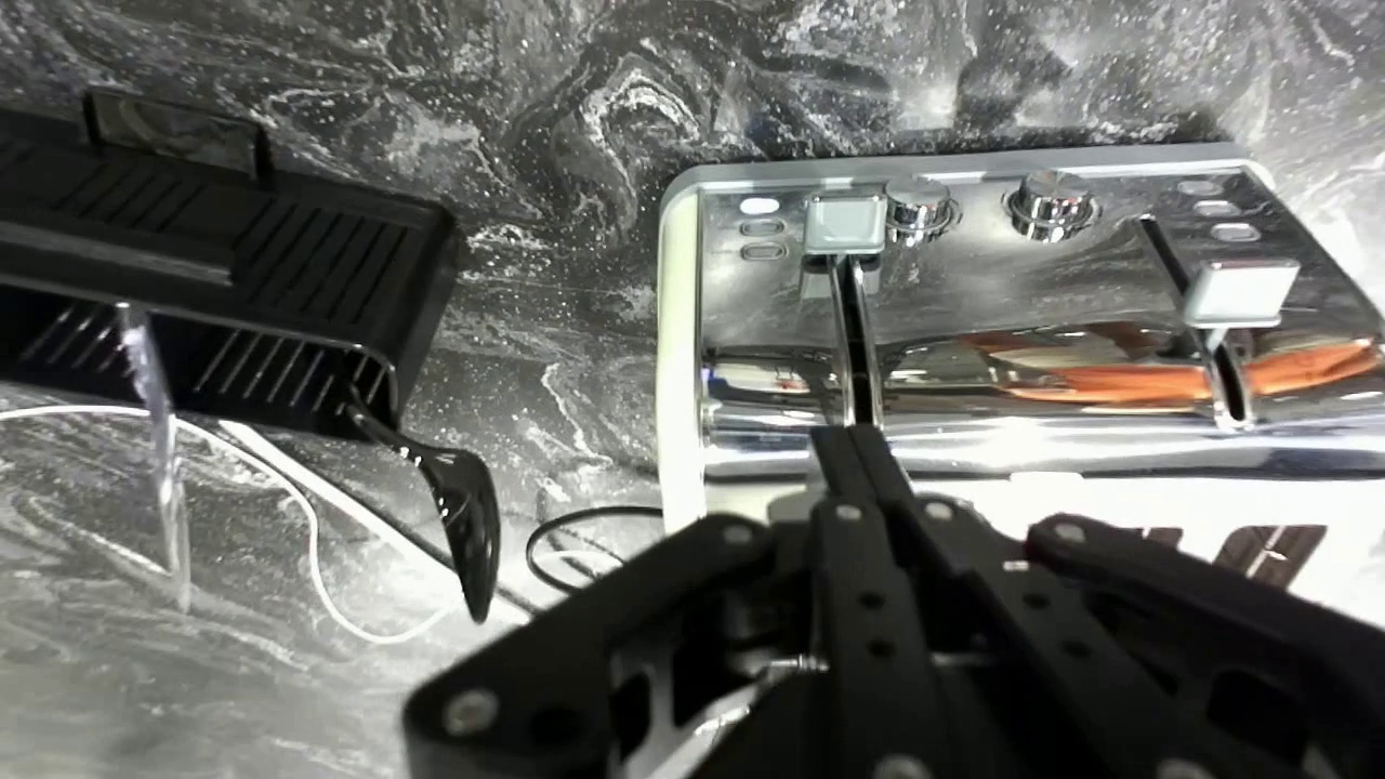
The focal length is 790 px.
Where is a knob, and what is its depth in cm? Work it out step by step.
Location: (1051, 203)
Edge pixels: (1043, 170), (1060, 240)
Apparent span = sqrt((1060 - 1043)**2 + (240 - 170)**2) = 72 px
Physical span ~ 3.0 cm
Distance from the camera = focal length * physical span / apparent span = 790 * 3.0 / 72 = 32.9 cm
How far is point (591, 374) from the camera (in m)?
0.461
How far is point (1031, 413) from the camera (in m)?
0.275
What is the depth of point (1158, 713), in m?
0.076
